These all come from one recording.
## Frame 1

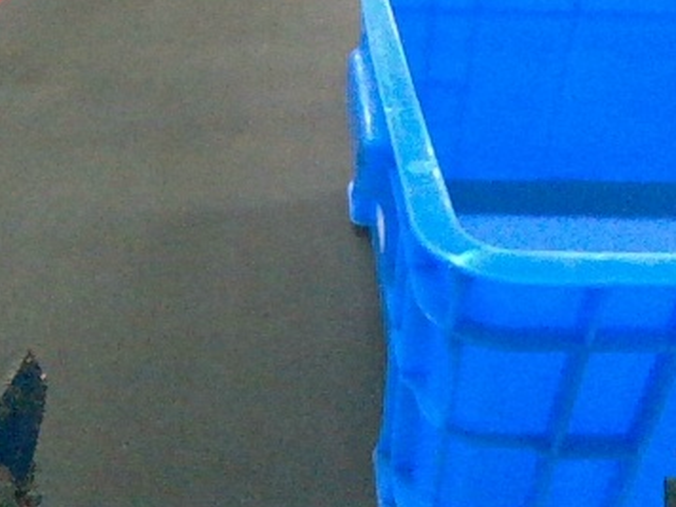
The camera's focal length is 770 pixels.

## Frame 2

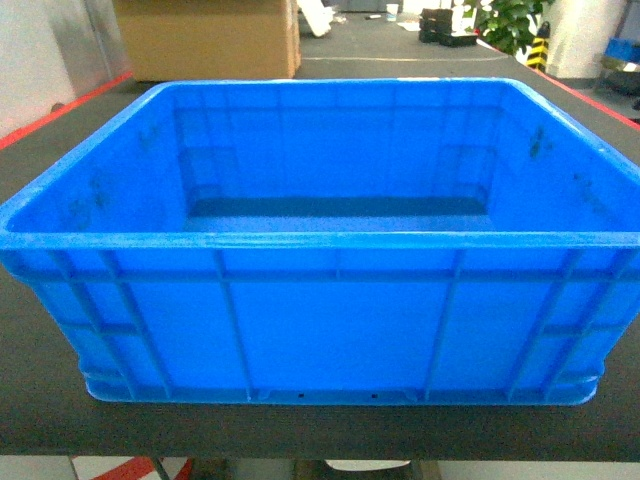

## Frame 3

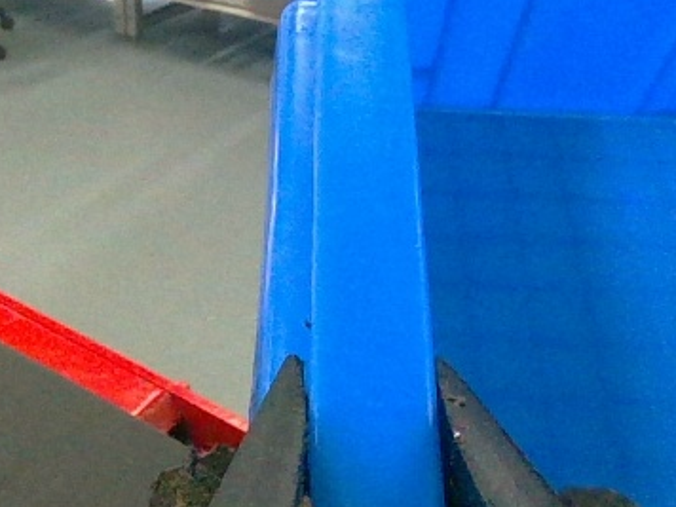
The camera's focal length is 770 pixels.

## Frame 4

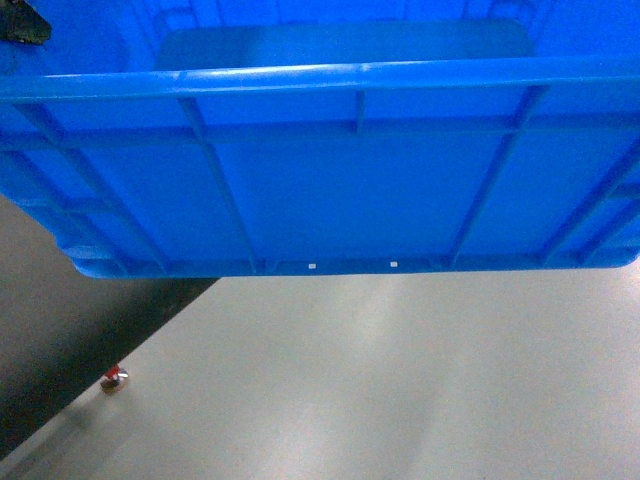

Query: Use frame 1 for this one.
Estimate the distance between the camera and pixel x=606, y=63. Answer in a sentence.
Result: The depth at pixel x=606, y=63 is 20.2 inches.
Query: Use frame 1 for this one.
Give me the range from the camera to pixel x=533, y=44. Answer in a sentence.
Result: Relative to the camera, pixel x=533, y=44 sits at a depth of 19.8 inches.
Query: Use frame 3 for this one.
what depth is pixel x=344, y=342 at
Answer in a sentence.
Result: The camera is separated from pixel x=344, y=342 by 3.6 inches.
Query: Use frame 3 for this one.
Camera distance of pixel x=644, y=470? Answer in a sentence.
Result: From the lens, pixel x=644, y=470 is about 9.8 inches away.
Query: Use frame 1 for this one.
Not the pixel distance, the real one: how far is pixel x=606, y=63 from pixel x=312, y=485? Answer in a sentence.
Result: A string stretched from pixel x=606, y=63 to pixel x=312, y=485 would measure 13.4 inches.
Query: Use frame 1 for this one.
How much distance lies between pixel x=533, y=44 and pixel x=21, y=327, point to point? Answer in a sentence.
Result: A straight line from pixel x=533, y=44 to pixel x=21, y=327 would be 14.4 inches long.
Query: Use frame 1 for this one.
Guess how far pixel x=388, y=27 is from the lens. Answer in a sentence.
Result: Along the camera's viewing axis, pixel x=388, y=27 is 14.7 inches out.
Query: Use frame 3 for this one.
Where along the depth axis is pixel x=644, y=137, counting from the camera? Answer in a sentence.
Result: The depth of pixel x=644, y=137 is 12.4 inches.
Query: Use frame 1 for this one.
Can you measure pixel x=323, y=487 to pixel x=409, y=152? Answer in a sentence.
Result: Measured in 3D, the distance from pixel x=323, y=487 to pixel x=409, y=152 is 6.6 inches.
